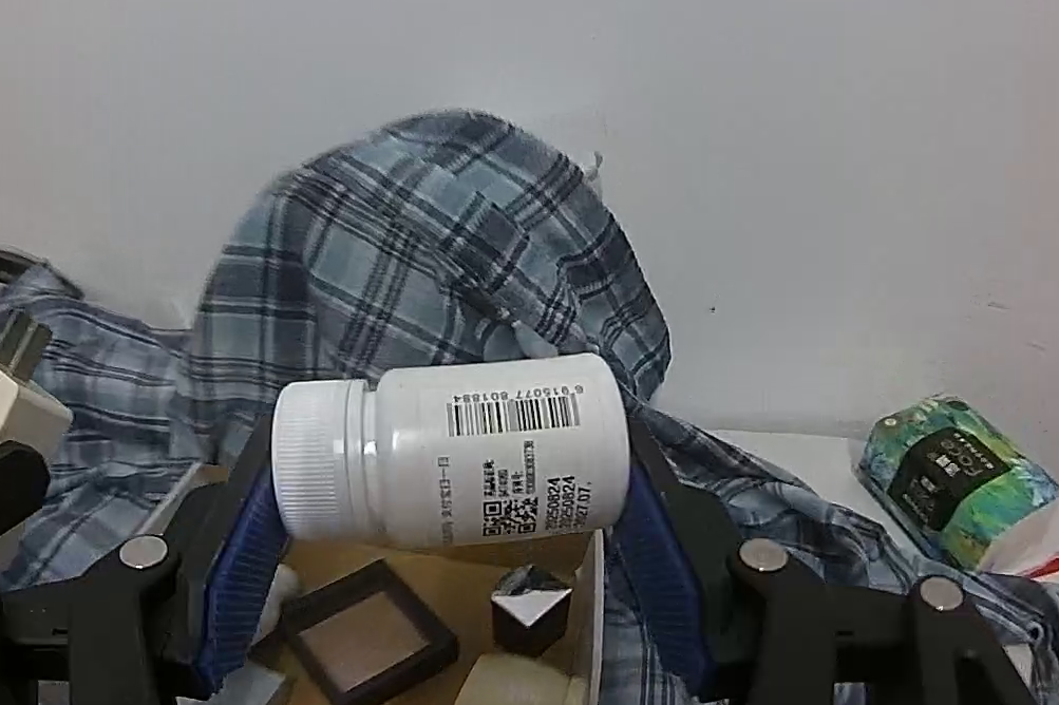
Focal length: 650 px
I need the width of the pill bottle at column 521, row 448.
0.030 metres
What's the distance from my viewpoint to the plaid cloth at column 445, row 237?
0.289 metres
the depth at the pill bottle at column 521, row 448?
0.097 metres
